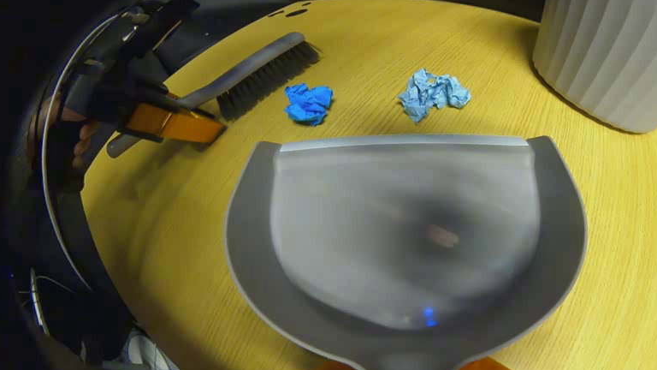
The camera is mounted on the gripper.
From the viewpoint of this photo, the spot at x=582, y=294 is 12 cm away.
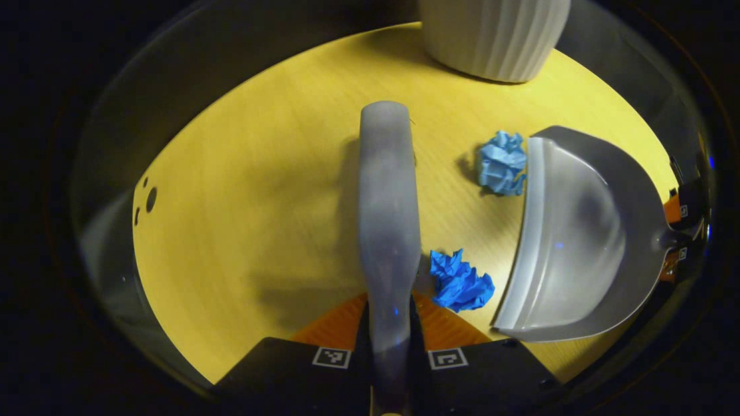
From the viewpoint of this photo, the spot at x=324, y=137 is 19 cm away.
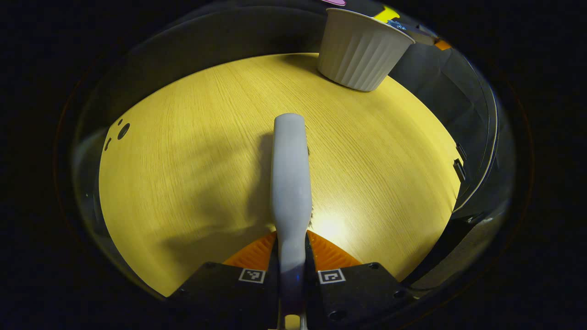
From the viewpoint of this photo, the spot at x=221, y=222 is 13 cm away.
